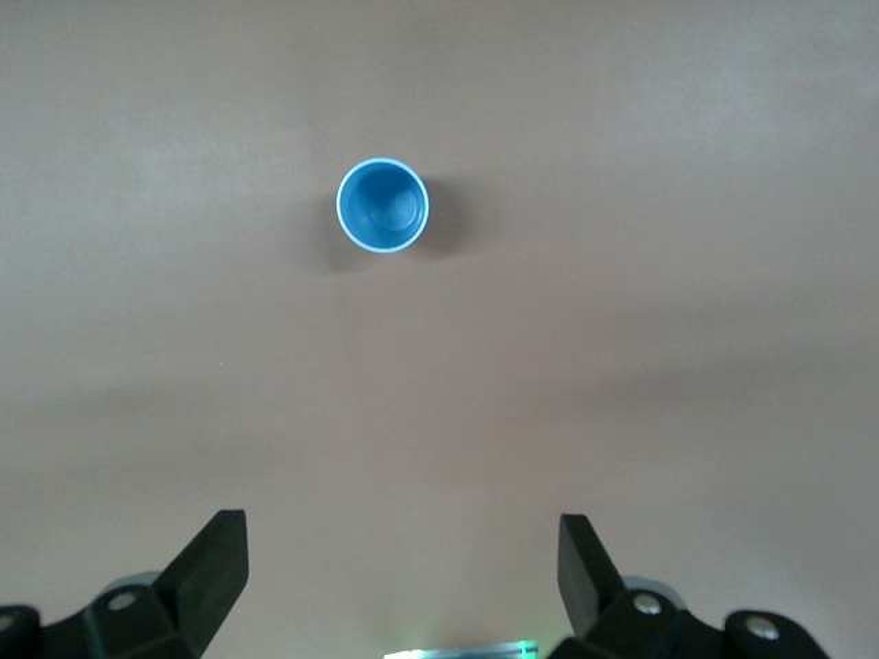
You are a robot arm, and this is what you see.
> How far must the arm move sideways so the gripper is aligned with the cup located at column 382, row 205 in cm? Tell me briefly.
Close to 4.8 cm to the left.
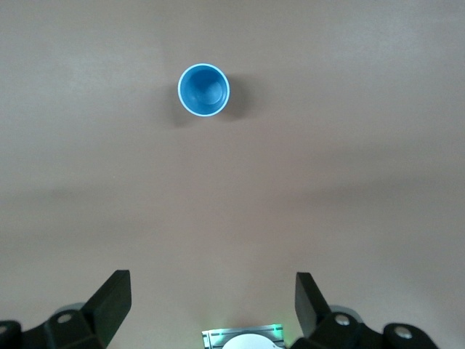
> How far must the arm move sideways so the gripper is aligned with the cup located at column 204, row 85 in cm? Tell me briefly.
Close to 4.1 cm to the left.
